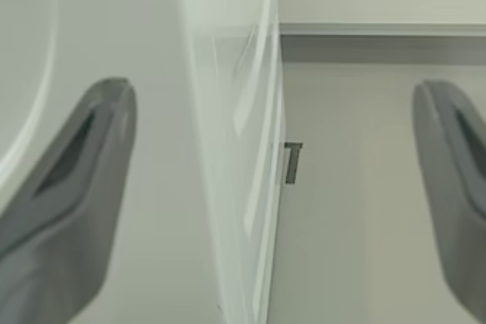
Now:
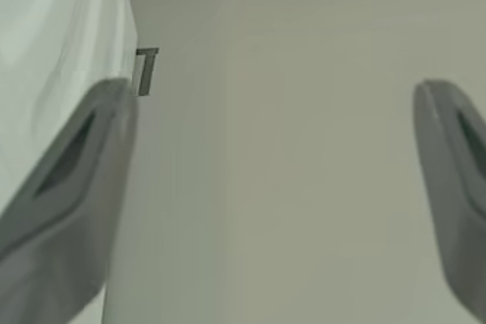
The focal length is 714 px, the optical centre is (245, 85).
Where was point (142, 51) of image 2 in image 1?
[289, 144]
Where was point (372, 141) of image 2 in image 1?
out of view
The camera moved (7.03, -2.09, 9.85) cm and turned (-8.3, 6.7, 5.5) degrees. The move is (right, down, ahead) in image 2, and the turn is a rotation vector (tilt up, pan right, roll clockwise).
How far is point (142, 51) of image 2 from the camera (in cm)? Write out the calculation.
In image 1: (289, 144)
Lens distortion: small
With the camera's turn undone = (289, 144) rotated by (8.3, -6.7, -5.5) degrees = (206, 40)
Parallax in x = 206 − 142 = 64 px
Pixels from centre = 206 − 245 = -39 px
Depth = (focal length × move right − pixels from centre × move ahead) ÷ parallax = (714 × 7.03 − (-39) × 9.85) ÷ 64 = (5019.42 − (-384.15)) ÷ 64 = 5403.57 ÷ 64 = 84.4 cm
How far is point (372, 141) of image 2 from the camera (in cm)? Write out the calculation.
In image 1: out of view, so can't triangulate
Depth ≈ 71.2 cm
